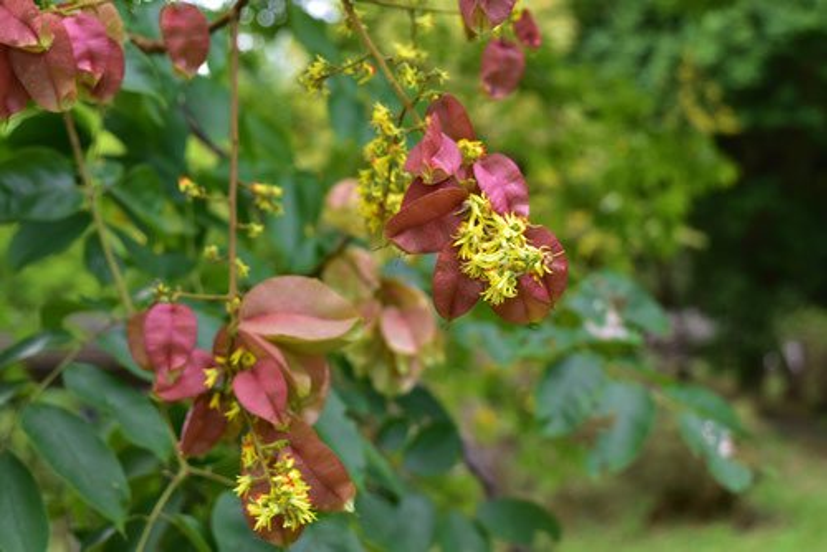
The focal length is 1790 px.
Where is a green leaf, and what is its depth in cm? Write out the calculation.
Pixel: (78, 458)
Edge pixels: (30, 405), (126, 511)
Span in pixels = √((126 - 30)² + (511 - 405)²) = 143 px
Actual span ≈ 6.1 cm
Distance = focal length × actual span / span in pixels = 1790 × 6.1 / 143 = 76.4 cm
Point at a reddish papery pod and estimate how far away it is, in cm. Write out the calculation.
Pixel: (298, 314)
Edge pixels: (242, 304), (356, 324)
Span in pixels = √((356 - 242)² + (324 - 304)²) = 116 px
Actual span ≈ 4.4 cm
Distance = focal length × actual span / span in pixels = 1790 × 4.4 / 116 = 67.9 cm
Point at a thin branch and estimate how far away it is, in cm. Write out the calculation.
Pixel: (234, 152)
Edge pixels: (234, 298), (240, 0)
Span in pixels = √((240 - 234)² + (298 - 0)²) = 298 px
Actual span ≈ 11.8 cm
Distance = focal length × actual span / span in pixels = 1790 × 11.8 / 298 = 70.9 cm
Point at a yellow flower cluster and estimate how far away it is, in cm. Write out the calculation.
Pixel: (382, 171)
Edge pixels: (377, 230), (387, 109)
Span in pixels = √((387 - 377)² + (230 - 109)²) = 121 px
Actual span ≈ 4.5 cm
Distance = focal length × actual span / span in pixels = 1790 × 4.5 / 121 = 66.6 cm
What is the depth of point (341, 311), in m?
0.684
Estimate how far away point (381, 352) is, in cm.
95.4
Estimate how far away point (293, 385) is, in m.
0.667
